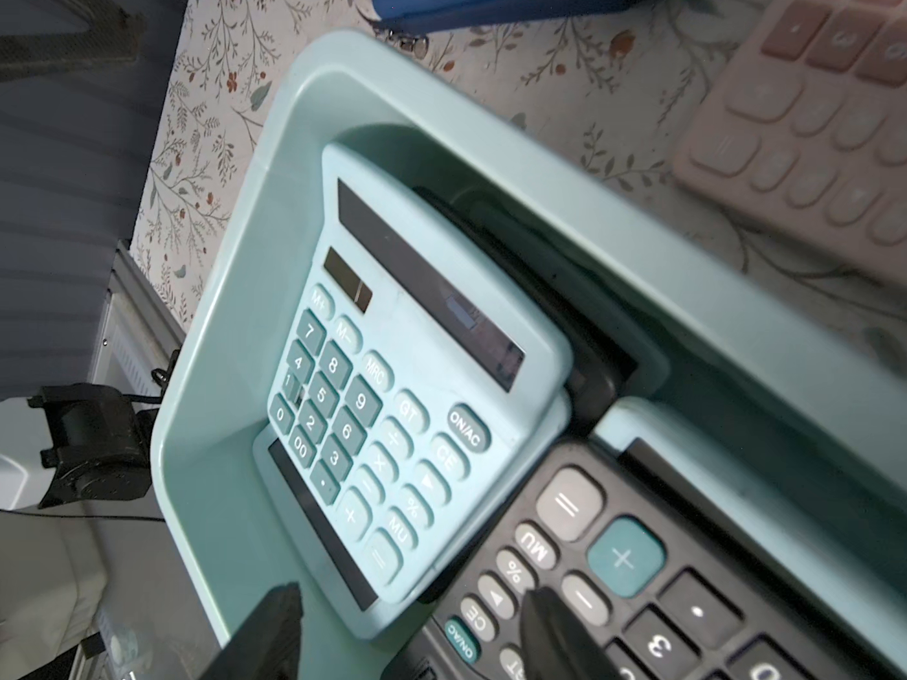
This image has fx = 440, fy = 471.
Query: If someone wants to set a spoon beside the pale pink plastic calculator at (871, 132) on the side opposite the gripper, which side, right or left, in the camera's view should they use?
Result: right
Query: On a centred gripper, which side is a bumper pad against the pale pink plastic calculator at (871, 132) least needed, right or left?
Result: left
